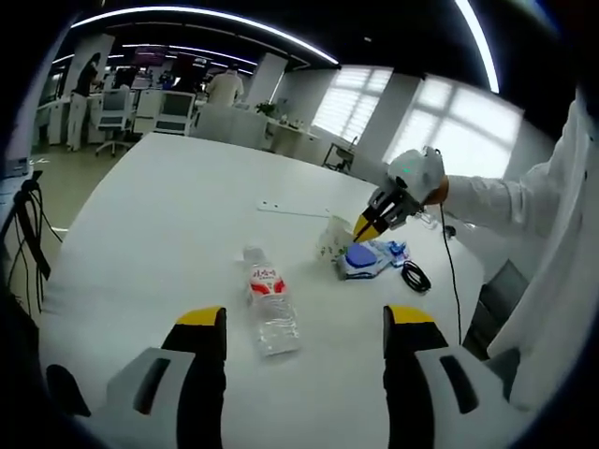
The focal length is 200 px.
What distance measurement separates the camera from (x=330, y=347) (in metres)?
0.25

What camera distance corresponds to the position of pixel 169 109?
1.56 metres

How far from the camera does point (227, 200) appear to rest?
1.566 ft

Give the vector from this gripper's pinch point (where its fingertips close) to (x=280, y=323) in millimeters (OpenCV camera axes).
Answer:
(-28, 77, 100)

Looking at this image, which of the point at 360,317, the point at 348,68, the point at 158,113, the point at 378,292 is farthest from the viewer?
the point at 348,68

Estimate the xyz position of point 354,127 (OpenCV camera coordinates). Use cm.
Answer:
(94.4, -181.0, 339.6)

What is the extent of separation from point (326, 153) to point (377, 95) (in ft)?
5.17

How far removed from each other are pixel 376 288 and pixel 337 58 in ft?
16.40

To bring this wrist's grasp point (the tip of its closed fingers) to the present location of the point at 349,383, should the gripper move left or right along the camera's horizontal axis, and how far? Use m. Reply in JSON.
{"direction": "right", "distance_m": 0.066}

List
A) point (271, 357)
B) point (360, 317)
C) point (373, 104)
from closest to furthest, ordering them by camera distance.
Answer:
point (271, 357), point (360, 317), point (373, 104)

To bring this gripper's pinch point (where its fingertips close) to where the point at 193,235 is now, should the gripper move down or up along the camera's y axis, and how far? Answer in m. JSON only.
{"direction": "up", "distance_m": 0.026}

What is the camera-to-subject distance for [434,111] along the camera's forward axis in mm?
2053

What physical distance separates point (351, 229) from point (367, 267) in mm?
168

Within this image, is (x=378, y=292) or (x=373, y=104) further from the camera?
(x=373, y=104)

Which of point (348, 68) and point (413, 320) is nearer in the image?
point (413, 320)

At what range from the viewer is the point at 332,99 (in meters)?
3.90

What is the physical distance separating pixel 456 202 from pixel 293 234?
1.209ft

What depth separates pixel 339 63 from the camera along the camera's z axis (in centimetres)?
358.6

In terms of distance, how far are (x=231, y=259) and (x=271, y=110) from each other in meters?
3.60

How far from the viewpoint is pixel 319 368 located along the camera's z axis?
0.22 metres

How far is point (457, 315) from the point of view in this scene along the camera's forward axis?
0.44 metres

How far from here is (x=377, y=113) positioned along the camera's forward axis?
288.3 centimetres

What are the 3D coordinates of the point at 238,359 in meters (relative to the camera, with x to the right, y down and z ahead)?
(-0.082, 0.169, 0.189)

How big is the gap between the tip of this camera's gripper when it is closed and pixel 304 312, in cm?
19.6

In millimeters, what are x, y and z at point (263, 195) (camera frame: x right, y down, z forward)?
(-124, -81, 580)

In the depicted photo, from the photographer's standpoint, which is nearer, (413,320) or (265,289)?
(413,320)

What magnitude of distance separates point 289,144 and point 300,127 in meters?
0.40
